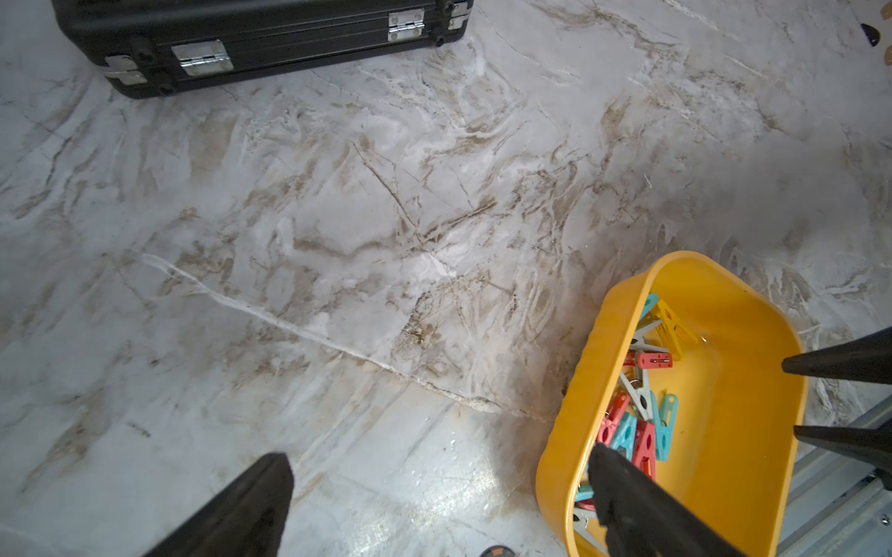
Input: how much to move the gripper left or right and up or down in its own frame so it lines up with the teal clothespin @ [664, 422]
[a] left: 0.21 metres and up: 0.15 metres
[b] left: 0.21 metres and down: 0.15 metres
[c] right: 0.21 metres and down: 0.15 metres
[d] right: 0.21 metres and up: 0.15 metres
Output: [c]
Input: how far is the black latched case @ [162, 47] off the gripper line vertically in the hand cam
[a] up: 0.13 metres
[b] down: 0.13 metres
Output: [a]
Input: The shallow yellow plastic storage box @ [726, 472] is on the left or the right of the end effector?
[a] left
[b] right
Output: [b]
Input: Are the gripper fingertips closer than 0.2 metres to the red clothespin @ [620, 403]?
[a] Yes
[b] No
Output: [b]
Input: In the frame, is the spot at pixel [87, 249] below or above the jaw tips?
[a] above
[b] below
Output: [a]
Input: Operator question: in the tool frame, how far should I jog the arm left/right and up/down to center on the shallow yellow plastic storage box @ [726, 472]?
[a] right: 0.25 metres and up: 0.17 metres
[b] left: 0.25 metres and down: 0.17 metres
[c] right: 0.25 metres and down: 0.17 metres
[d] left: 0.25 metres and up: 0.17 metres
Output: [c]
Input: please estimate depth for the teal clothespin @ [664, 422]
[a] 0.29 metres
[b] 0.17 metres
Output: [a]
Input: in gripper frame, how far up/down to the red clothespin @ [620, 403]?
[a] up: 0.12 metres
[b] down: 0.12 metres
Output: [b]
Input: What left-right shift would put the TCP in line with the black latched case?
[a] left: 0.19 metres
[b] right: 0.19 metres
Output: [a]
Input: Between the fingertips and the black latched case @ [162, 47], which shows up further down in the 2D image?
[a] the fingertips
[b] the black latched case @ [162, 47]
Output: [a]
